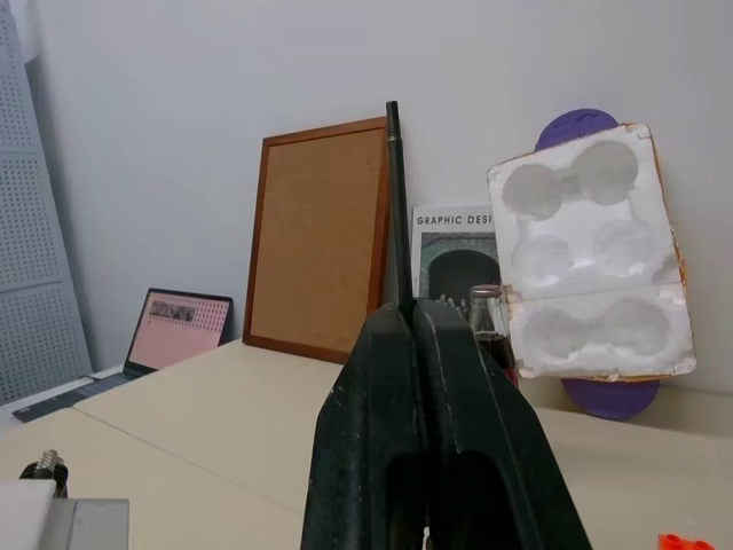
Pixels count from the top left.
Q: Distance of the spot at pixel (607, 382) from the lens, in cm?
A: approximately 47 centimetres
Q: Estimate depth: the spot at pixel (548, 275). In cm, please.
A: approximately 51 centimetres
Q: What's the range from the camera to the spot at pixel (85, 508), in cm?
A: approximately 13 centimetres
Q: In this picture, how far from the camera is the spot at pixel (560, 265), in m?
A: approximately 0.51 metres
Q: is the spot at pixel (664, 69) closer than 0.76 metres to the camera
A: yep
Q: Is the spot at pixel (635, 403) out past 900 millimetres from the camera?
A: nope
